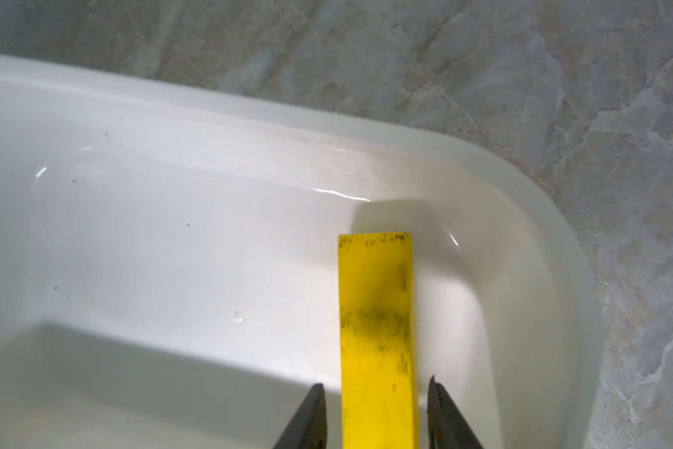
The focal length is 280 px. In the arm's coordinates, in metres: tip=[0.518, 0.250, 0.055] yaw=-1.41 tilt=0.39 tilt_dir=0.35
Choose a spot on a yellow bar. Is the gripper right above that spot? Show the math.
Yellow bar: pixel (377, 321)
Spot straight below the gripper: (375, 375)
Offset right in the picture ~ 0.001 m
Offset up in the picture ~ 0.020 m
Picture right, in the arm's axes = (cos(yaw), sin(yaw)) = (cos(-1.41), sin(-1.41)) = (0.160, -0.987)
Picture up, in the arm's axes = (-sin(yaw), cos(yaw)) = (0.987, 0.160)
Move = offset right * picture right + offset up * picture up = 0.001 * (0.160, -0.987) + 0.020 * (0.987, 0.160) = (0.020, 0.002) m
Goal = tip + move = (0.518, 0.250) + (0.020, 0.002) = (0.538, 0.252) m
Distance to move = sqrt(0.020**2 + 0.002**2) = 0.02010 m
Lined up (within 0.02 m)? 0.02010 >= 0.02, so no
